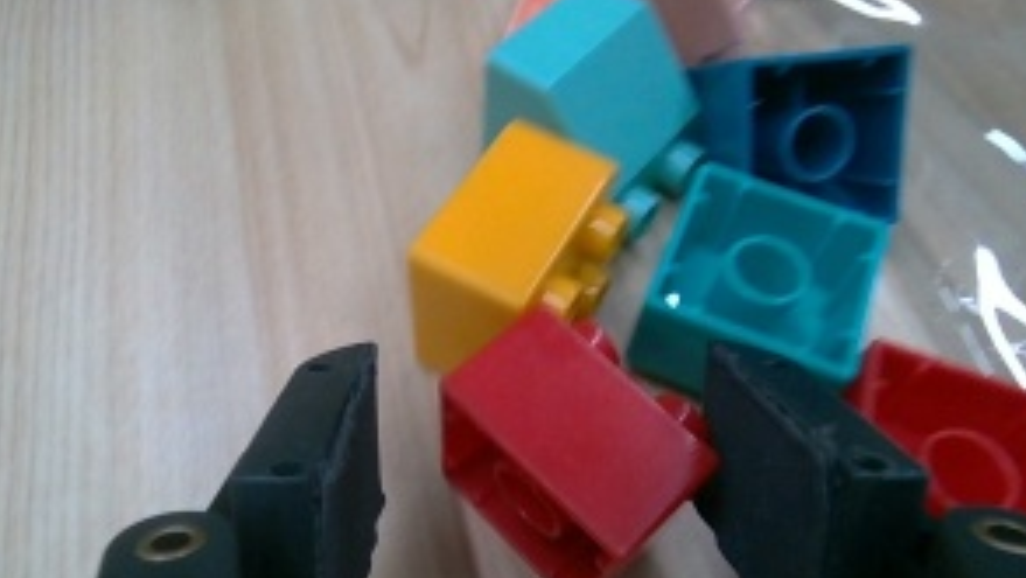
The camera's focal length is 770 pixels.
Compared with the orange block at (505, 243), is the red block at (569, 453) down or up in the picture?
down
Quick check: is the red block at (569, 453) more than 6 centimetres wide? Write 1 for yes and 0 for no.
0
